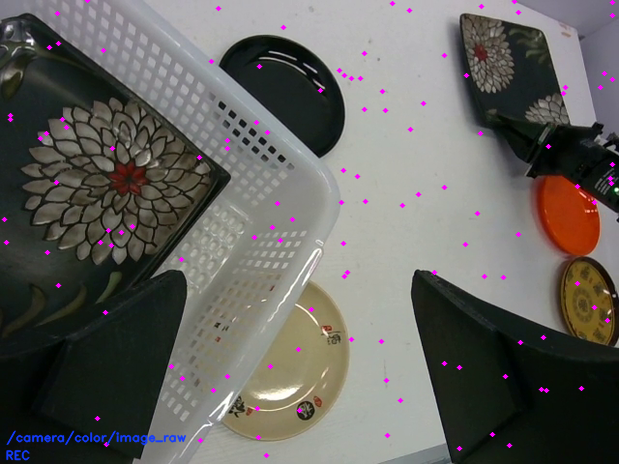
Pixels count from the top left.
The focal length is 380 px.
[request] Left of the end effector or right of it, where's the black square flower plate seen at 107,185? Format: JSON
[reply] {"answer": "left"}
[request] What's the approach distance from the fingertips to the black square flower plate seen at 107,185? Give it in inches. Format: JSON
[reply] {"answer_in": 5.2}
